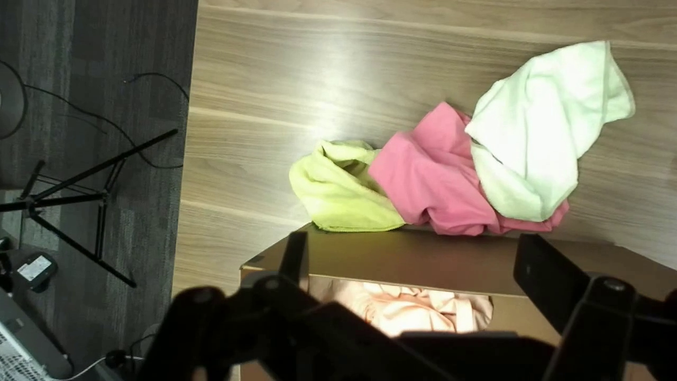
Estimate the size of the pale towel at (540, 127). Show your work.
True size: about 24.4 cm
Opposite edges: (485, 192), (609, 46)
Apparent size = sqrt((609 - 485)^2 + (192 - 46)^2) = 192 px
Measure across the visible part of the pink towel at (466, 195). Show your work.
True size: about 21.4 cm
Opposite edges: (395, 134), (507, 230)
Apparent size = sqrt((507 - 395)^2 + (230 - 134)^2) = 148 px
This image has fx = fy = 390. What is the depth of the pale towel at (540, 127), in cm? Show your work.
Distance = focal length * true size / apparent size = 390 * 24.4 / 192 = 49.6 cm
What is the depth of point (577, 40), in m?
0.545
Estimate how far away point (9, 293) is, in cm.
167.2
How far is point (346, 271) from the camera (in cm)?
39.1
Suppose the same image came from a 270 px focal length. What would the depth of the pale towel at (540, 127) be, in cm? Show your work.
Distance = focal length * true size / apparent size = 270 * 24.4 / 192 = 34.3 cm
